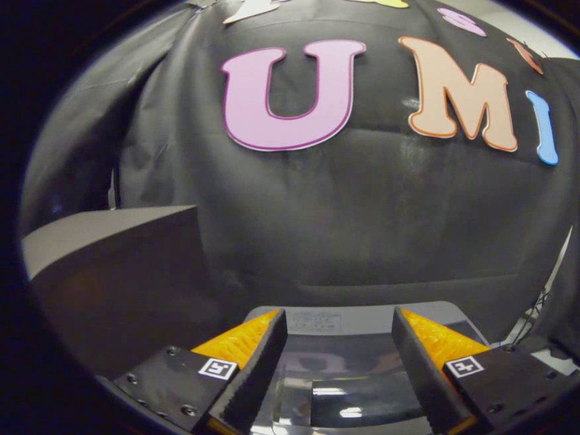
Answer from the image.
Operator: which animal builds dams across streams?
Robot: Beavers build dams out of branches and mud.
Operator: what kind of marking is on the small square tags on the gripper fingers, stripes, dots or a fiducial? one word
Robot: Fiducial
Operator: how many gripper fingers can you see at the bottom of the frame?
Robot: two fingers
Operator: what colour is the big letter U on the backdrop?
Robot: pinkish purple
Operator: So how far away from us is the surface at 422,216 in this picture? [inches] Tell me briefly.
Robot: It's roughly 14.6 inches from the lens.
